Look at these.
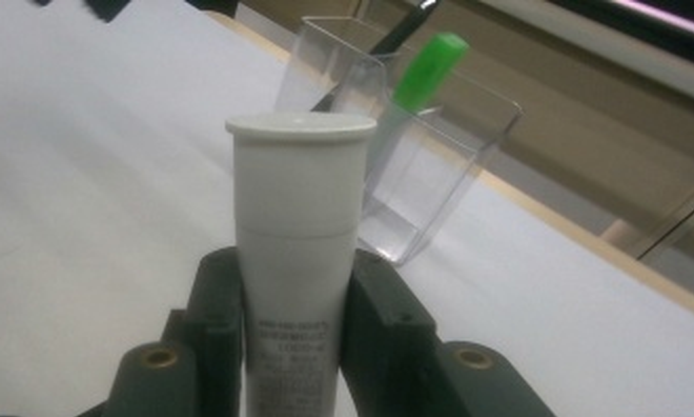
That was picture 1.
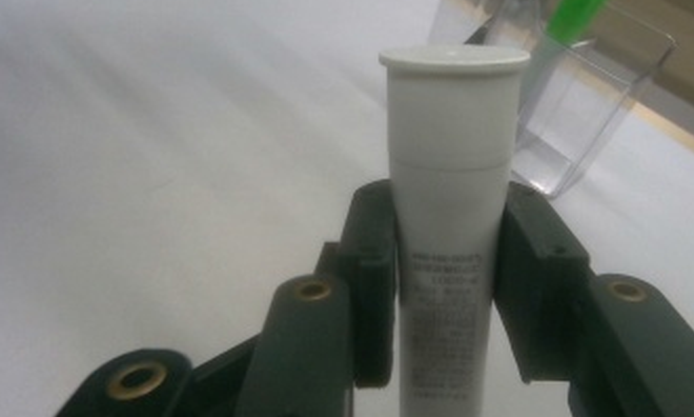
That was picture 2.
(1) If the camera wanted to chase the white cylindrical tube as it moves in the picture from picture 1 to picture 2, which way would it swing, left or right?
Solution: right
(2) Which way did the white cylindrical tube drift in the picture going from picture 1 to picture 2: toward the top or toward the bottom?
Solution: toward the top
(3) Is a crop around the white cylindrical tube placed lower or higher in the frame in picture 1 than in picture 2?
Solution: lower
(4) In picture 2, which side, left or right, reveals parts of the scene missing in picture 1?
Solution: left
